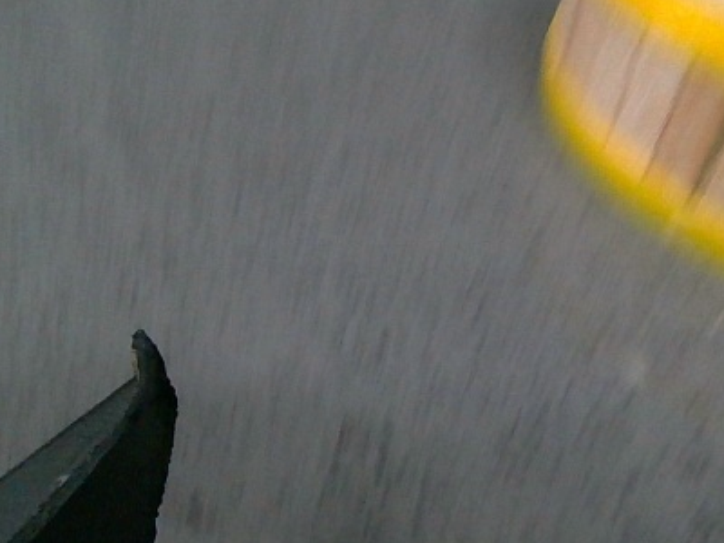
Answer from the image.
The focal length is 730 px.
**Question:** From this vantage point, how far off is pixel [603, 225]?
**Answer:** Around 209 mm.

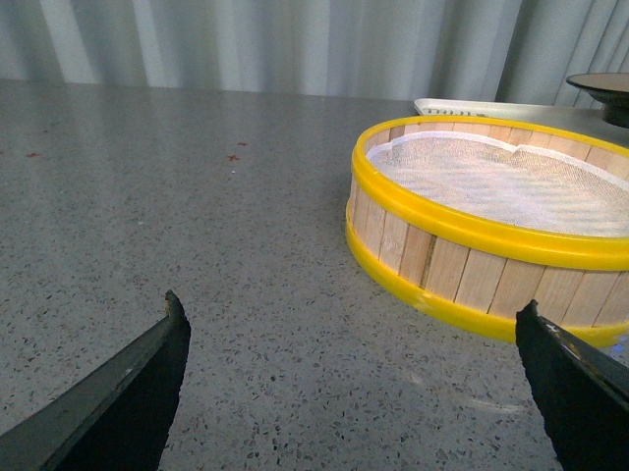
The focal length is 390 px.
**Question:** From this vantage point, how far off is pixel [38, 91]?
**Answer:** Around 655 mm.

